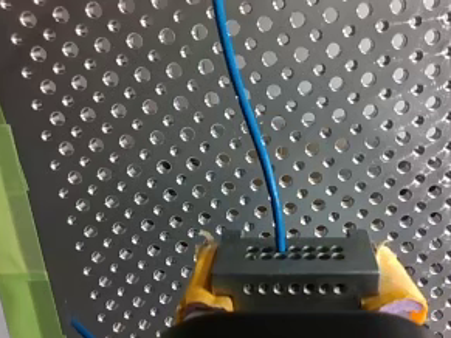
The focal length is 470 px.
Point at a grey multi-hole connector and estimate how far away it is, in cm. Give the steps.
Position in the image: (313, 278)
Endpoints: (213, 271), (377, 271)
Apparent span = 377 - 213 = 164 px
Physical span ~ 4.0 cm
Distance from the camera = focal length * physical span / apparent span = 470 * 4.0 / 164 = 11.5 cm
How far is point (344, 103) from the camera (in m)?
0.300
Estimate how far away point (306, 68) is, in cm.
29.2
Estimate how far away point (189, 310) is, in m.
0.117
